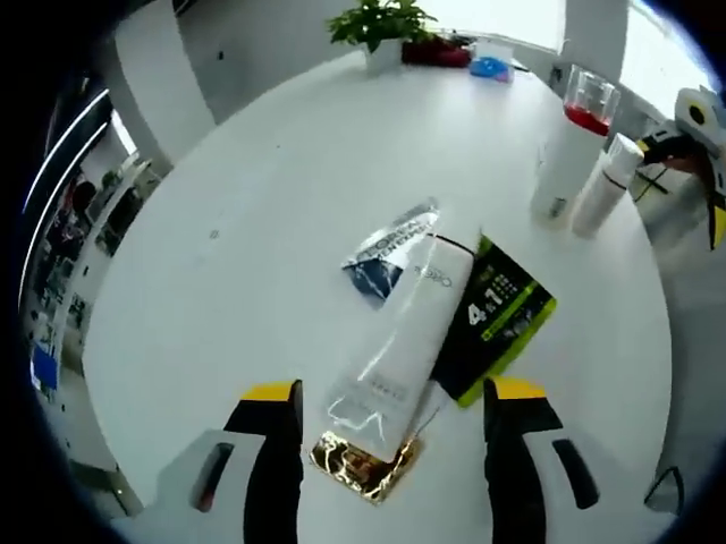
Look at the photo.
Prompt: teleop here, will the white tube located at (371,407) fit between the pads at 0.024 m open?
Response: no

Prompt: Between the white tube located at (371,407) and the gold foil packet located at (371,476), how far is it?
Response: 0.059 m

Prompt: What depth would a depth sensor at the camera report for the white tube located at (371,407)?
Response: 0.133 m

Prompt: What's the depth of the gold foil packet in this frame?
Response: 0.125 m

